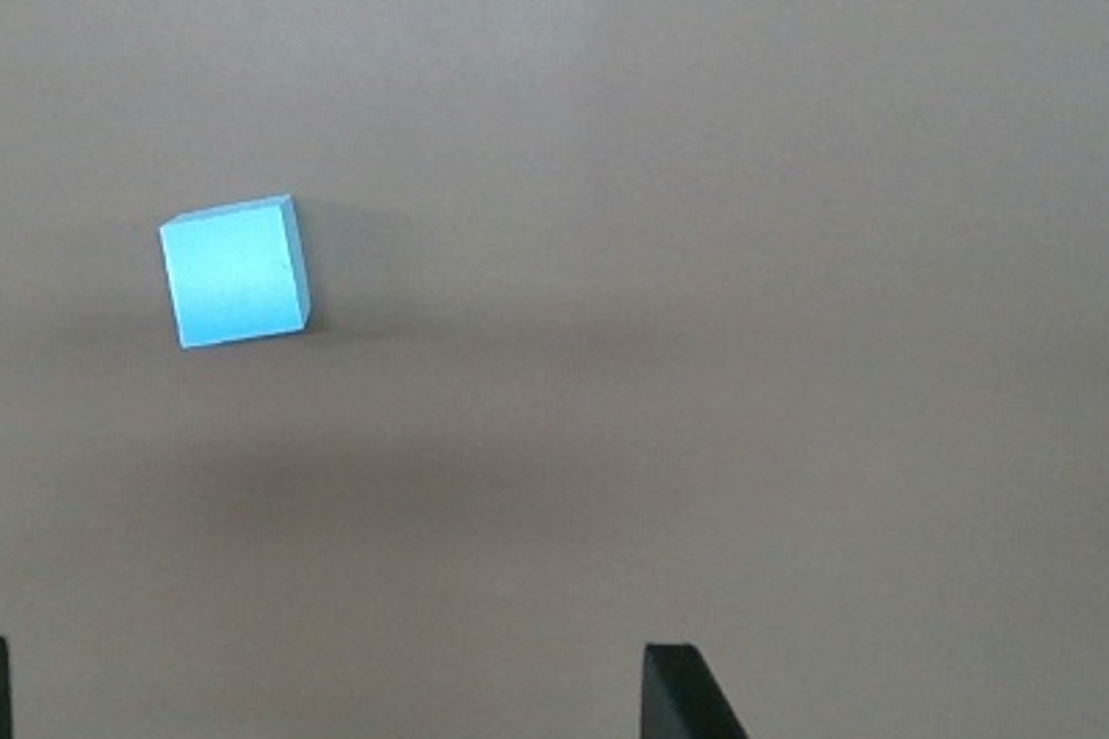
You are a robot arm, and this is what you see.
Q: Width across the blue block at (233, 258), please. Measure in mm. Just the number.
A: 67
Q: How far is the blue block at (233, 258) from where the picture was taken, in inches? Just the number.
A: 20.7
